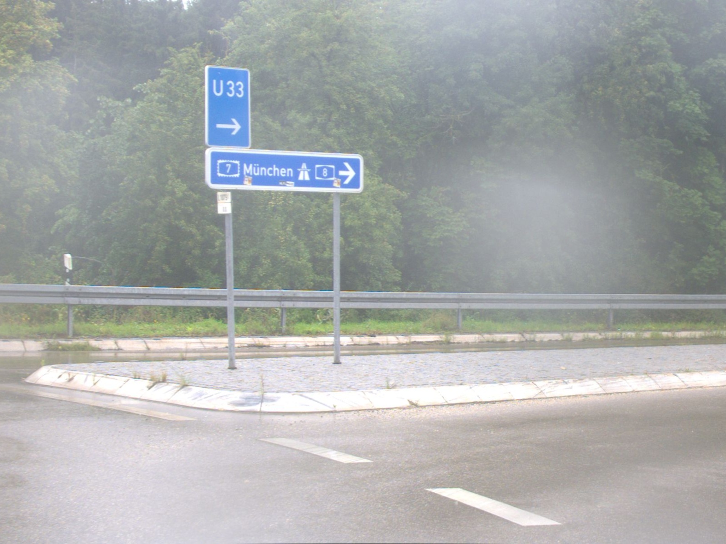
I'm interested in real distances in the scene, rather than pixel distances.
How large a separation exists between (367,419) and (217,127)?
3.82m

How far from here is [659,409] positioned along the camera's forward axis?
54.0 feet

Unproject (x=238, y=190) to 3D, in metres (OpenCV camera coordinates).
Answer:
(-1.41, -0.92, 17.62)

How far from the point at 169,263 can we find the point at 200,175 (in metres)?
1.05

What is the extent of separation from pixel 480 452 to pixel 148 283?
434 centimetres

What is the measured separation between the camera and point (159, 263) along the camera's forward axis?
17.7 meters

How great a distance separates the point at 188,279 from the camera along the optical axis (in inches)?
698

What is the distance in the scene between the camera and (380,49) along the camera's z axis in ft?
59.5

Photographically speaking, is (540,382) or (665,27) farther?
(665,27)

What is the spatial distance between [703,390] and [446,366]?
10.1 ft

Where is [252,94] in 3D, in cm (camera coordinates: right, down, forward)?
(-126, -202, 1776)

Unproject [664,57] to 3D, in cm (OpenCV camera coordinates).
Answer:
(725, -512, 3737)

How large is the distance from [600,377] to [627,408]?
1.90 metres

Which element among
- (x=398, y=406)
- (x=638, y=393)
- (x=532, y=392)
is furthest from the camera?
(x=638, y=393)

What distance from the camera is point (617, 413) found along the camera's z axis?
16370 millimetres

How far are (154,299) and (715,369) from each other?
6.97 meters

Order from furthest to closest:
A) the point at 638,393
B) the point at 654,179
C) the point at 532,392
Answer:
the point at 654,179
the point at 638,393
the point at 532,392

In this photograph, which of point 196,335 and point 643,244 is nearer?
point 196,335

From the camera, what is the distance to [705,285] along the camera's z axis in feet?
124

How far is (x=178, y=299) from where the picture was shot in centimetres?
1775

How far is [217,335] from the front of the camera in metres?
17.7

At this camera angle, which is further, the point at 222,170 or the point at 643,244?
the point at 643,244

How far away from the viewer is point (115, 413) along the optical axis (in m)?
17.5
